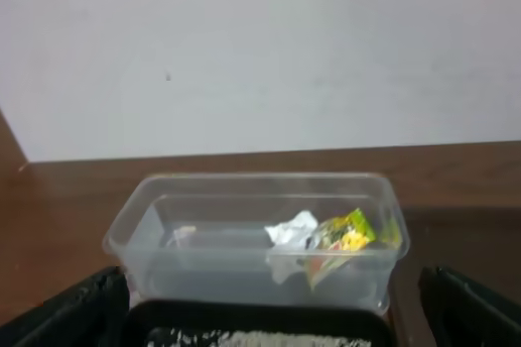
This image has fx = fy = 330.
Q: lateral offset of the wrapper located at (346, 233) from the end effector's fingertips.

9.4 cm to the right

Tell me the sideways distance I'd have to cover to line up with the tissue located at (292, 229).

2.8 cm to the right

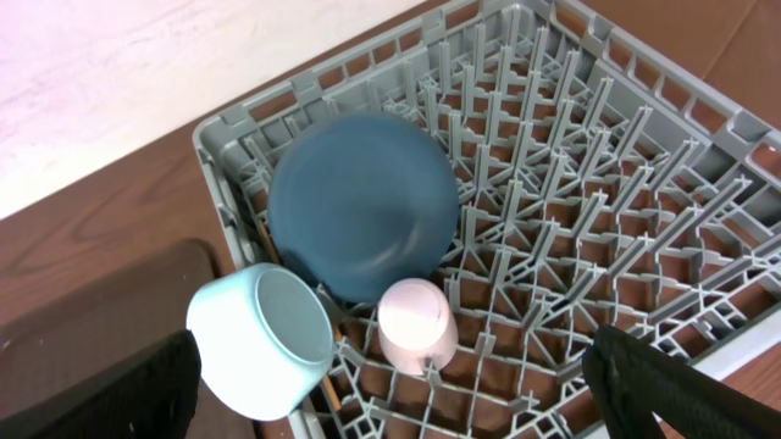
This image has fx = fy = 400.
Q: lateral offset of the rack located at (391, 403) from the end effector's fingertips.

0.3 cm to the right

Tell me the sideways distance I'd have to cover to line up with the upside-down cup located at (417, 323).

2.3 cm to the right

